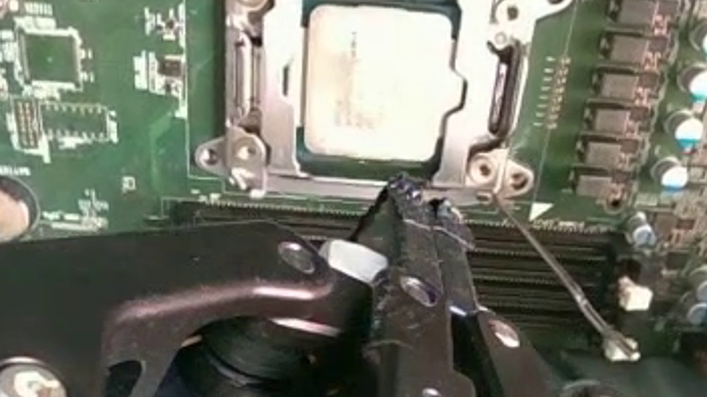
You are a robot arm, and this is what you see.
Planning a pinch grasp: is the cpu narrower than the 7 cm finger gap? Reply YES or NO. YES
Find the distance between the cover and the camera. No need to be exact. Tell me briefly. The cover appears at a camera distance of 22 cm.
